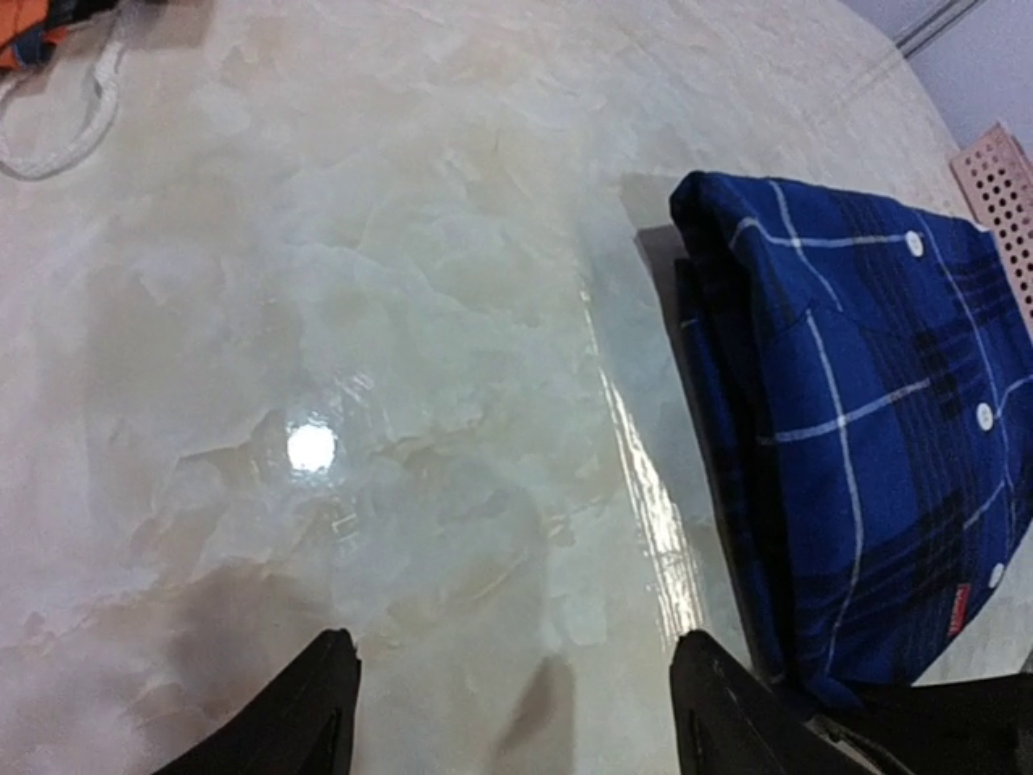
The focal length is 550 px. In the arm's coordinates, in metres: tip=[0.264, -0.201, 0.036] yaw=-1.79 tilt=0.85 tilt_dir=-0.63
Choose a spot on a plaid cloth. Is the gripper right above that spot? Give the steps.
Plaid cloth: pixel (859, 346)
Going straight down, the gripper lands at: (452, 636)
Gap right in the image ≈ 0.124 m
Gap up in the image ≈ 0.083 m
Image right, in the arm's axes = (cos(yaw), sin(yaw)) = (cos(-1.79), sin(-1.79)) = (-0.217, -0.976)
Image up, in the arm's axes = (-sin(yaw), cos(yaw)) = (0.976, -0.217)
Move = gap right · image right + gap up · image up = 0.124 · (-0.217, -0.976) + 0.083 · (0.976, -0.217) = (0.054, -0.139) m
New position = tip + move = (0.264, -0.201) + (0.054, -0.139) = (0.318, -0.340) m
Distance to move = √(0.054² + (-0.139)²) = 0.149 m
Lined up (within 0.02 m)? 0.149 ≥ 0.02, so no
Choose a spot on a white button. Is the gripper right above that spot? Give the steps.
White button: pixel (985, 412)
Going straight down, the gripper lands at: (452, 636)
Gap right in the image ≈ 0.229 m
Gap up in the image ≈ 0.066 m
Image right, in the arm's axes = (cos(yaw), sin(yaw)) = (cos(-1.79), sin(-1.79)) = (-0.217, -0.976)
Image up, in the arm's axes = (-sin(yaw), cos(yaw)) = (0.976, -0.217)
Move = gap right · image right + gap up · image up = 0.229 · (-0.217, -0.976) + 0.066 · (0.976, -0.217) = (0.015, -0.238) m
New position = tip + move = (0.264, -0.201) + (0.015, -0.238) = (0.279, -0.439) m
Distance to move = √(0.015² + (-0.238)²) = 0.238 m
Lined up (within 0.02 m)? 0.238 ≥ 0.02, so no
